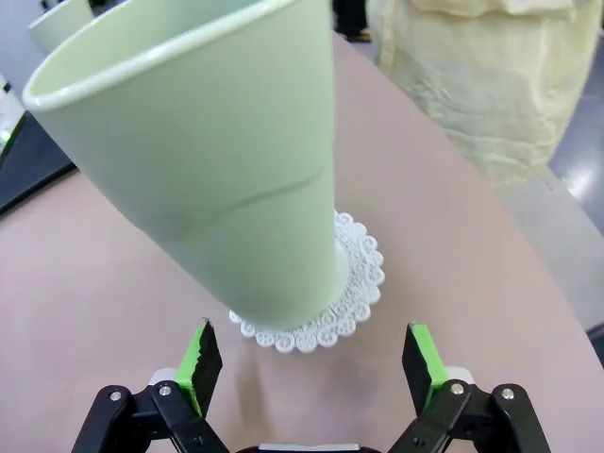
<question>How far apart are the spot at (473, 337) and the spot at (551, 203) in real space, point to point? No need to be exact.</question>
<answer>That's roughly 140 cm.</answer>
<question>Could you estimate how far the spot at (164, 393) is from the camera? No need to be exact.</question>
<answer>It's 9 cm away.</answer>
<question>How far into the scene is the spot at (473, 337), counting from the camera? No need to be exact.</question>
<answer>Estimated at 16 cm.</answer>
<question>Does the spot at (459, 89) appear deeper in the image than the spot at (106, 58)?</question>
<answer>yes</answer>
<question>Check whether the distance from the camera to the spot at (206, 90) is below 3 cm.</question>
<answer>no</answer>
<question>From this vantage point, how far off is the spot at (112, 218)? No need to be exact.</question>
<answer>It's about 26 cm away.</answer>
